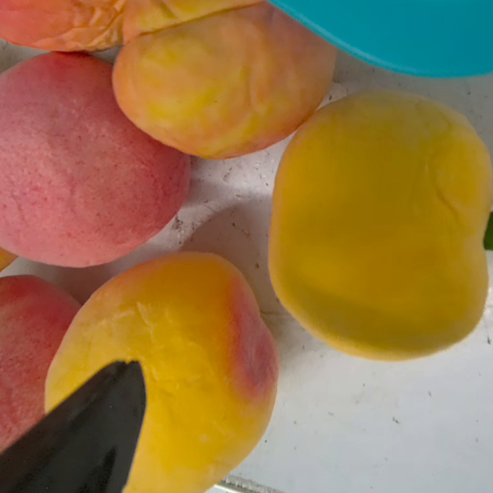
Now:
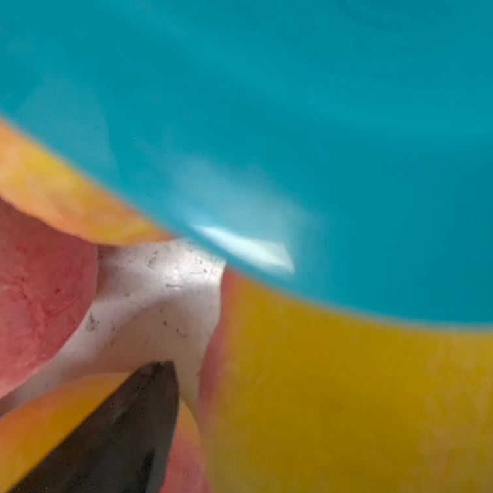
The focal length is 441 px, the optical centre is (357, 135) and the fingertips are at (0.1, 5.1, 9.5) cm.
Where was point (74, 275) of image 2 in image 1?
[179, 171]
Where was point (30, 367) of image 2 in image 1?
[149, 229]
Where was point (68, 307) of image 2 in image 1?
[175, 192]
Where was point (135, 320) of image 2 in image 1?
[210, 222]
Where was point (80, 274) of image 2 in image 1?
[182, 172]
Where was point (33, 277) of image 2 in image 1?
[157, 163]
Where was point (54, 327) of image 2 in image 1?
[166, 204]
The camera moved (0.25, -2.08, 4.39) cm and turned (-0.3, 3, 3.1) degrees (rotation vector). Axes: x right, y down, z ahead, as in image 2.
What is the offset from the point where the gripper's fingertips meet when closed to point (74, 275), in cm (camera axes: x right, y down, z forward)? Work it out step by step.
Same point in image 1: (179, 171)
Lens distortion: small
With the camera's turn undone = (179, 171) rotated by (0.3, -3, -3.1) degrees = (154, 180)
Parallax in y = 180 - 275 = -95 px
Pixels from centre = 180 - 135 = 45 px
Depth = (focal length * move down - pixels from centre * move ahead) / parallax = (441 * (-2.08) - 45 * 4.39) / (-95) = (-917.28 - 197.55) / (-95) = -1114.83 / (-95) = 11.7 cm
Right of the camera ≈ -7.5 cm
Down from the camera ≈ 3.5 cm
Offset = (right, down, depth) - fingertips = (-7.5, 3.5, 11.7) - (0.1, 5.1, 9.5) = (-7.6, -1.6, 2.2) cm
Between the fingers? no
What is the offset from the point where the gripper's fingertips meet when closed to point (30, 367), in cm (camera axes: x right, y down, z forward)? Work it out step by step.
Same point in image 1: (149, 229)
Lens distortion: small
With the camera's turn undone = (149, 229) rotated by (0.3, -3, -3.1) degrees = (126, 241)
Parallax in y = 241 - 367 = -126 px
Pixels from centre = 241 - 135 = 106 px
Depth = (focal length * move down - pixels from centre * move ahead) / parallax = (441 * (-2.08) - 106 * 4.39) / (-126) = (-917.28 - 465.34) / (-126) = -1382.62 / (-126) = 11.0 cm
Right of the camera ≈ -8.2 cm
Down from the camera ≈ 5.4 cm
Offset = (right, down, depth) - fingertips = (-8.2, 5.4, 11.0) - (0.1, 5.1, 9.5) = (-8.3, 0.3, 1.5) cm
Between the fingers? no
